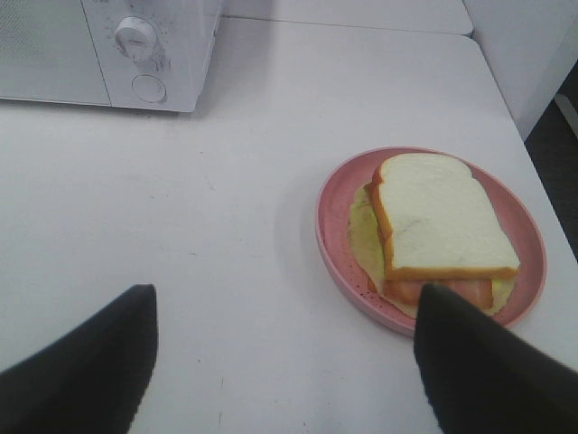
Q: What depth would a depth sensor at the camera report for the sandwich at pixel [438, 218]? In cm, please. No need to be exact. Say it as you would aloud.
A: Forty centimetres
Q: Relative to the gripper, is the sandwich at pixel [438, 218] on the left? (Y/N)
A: N
